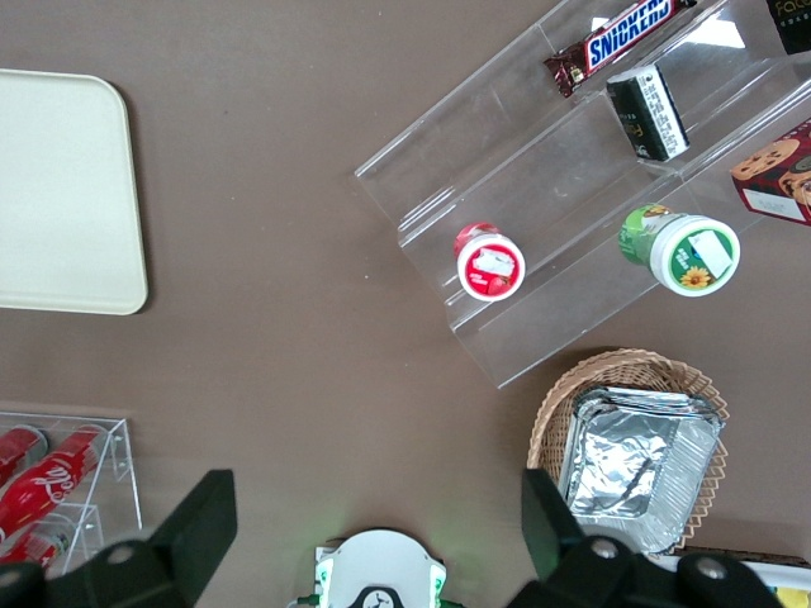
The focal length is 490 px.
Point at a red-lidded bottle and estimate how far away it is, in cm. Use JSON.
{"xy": [43, 487], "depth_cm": 53.0}
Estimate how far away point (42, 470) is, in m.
0.541
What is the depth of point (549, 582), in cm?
8.1
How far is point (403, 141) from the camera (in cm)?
52.8
